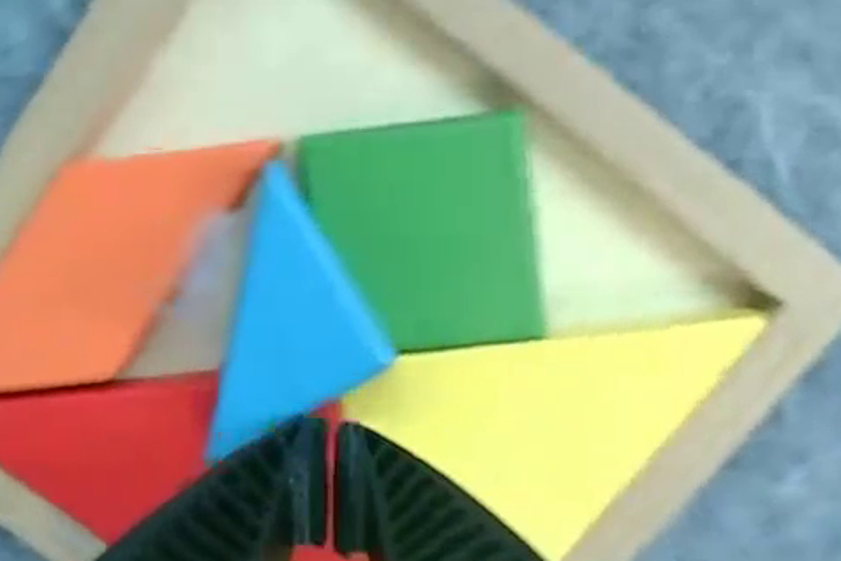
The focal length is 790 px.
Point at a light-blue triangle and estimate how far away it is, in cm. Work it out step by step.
Pixel: (307, 339)
Edges: (237, 309), (388, 339)
Size in the image = sqrt((388 - 237)^2 + (339 - 309)^2) = 154 px
True size: about 2.4 cm
Depth = focal length * true size / size in the image = 790 * 2.4 / 154 = 12.3 cm
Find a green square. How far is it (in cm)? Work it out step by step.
Pixel: (420, 203)
Edges: (408, 125), (436, 347)
Size in the image = sqrt((436 - 408)^2 + (347 - 125)^2) = 224 px
True size: about 3.5 cm
Depth = focal length * true size / size in the image = 790 * 3.5 / 224 = 12.3 cm
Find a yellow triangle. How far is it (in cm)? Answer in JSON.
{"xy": [542, 427], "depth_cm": 12.8}
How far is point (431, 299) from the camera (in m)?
0.125
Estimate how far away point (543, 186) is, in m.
0.129
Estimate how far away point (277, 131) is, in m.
0.129
